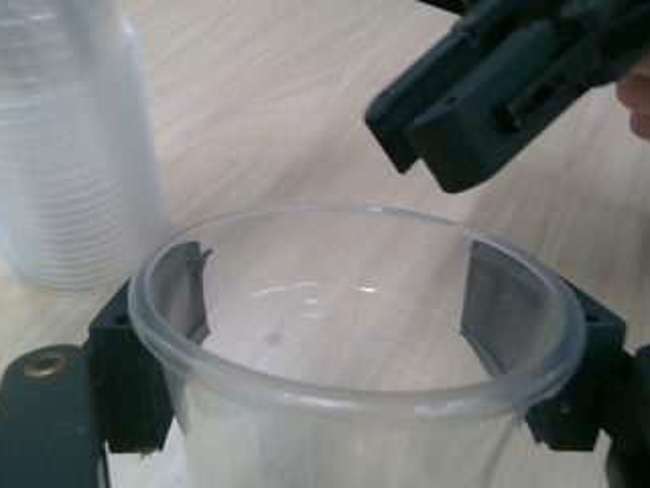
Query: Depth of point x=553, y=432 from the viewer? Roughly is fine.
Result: approximately 8 cm
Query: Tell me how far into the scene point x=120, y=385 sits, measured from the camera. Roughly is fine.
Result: approximately 7 cm
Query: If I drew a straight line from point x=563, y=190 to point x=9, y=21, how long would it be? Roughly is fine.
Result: approximately 29 cm
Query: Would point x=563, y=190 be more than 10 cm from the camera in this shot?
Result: yes
